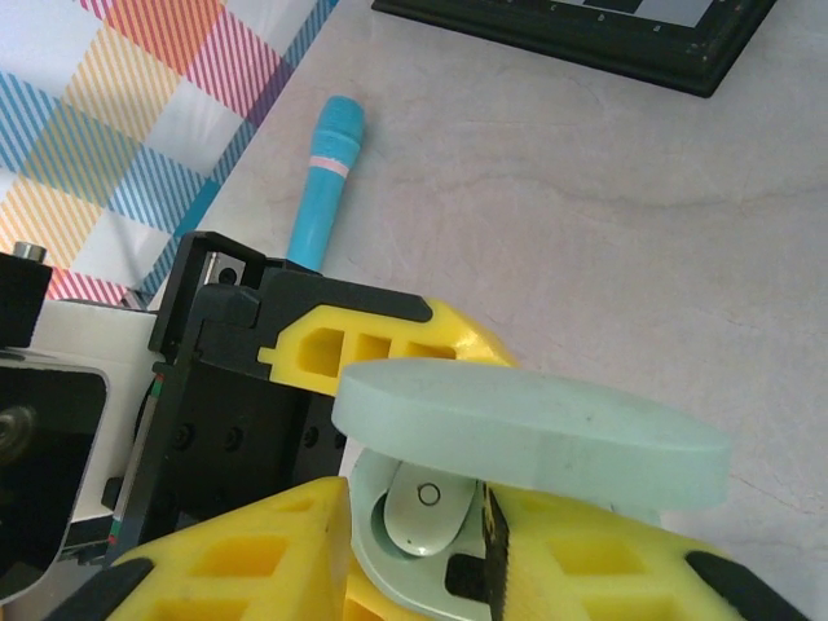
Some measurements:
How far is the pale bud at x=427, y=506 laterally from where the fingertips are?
2 millimeters right or so.
